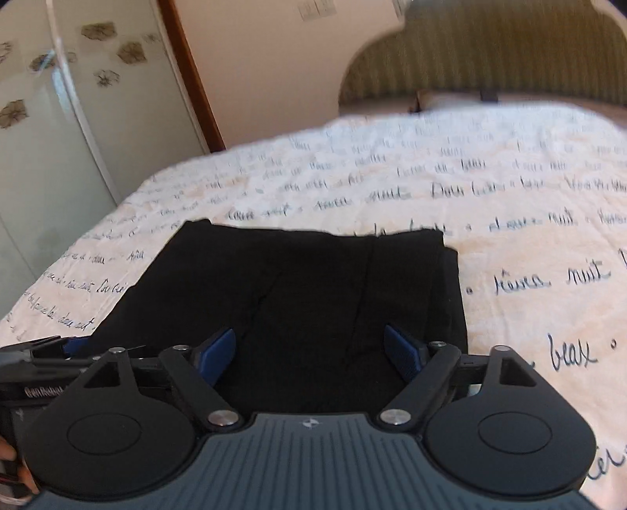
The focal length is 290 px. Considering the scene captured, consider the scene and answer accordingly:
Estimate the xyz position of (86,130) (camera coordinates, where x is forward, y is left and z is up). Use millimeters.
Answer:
(775, 850, 500)

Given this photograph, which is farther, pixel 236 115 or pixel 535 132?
pixel 236 115

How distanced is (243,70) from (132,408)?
1649 mm

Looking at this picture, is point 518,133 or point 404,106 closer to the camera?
point 518,133

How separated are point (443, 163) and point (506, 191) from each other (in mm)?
108

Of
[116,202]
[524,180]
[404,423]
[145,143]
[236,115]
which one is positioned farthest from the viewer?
[236,115]

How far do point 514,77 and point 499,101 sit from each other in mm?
374

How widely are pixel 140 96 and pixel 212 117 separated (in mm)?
510

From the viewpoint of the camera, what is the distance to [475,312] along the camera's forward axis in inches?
6.18

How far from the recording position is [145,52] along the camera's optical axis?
39.58 inches

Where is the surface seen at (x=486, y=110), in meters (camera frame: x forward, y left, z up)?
(0.517, -0.400, 0.349)

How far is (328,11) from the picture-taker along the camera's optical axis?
99.1cm

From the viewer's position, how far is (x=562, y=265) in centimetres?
15.8

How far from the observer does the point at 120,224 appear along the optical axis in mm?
508

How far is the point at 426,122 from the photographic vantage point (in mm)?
514

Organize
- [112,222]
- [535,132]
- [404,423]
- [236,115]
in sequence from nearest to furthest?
[404,423] → [535,132] → [112,222] → [236,115]

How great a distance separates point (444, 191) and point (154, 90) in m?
1.46

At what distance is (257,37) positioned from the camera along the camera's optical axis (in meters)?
1.15

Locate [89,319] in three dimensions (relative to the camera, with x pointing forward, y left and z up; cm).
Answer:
(26.7, 26.1, -6.6)

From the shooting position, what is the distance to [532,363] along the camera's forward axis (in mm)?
119

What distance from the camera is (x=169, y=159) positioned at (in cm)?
126.5

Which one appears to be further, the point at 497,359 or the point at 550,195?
the point at 550,195
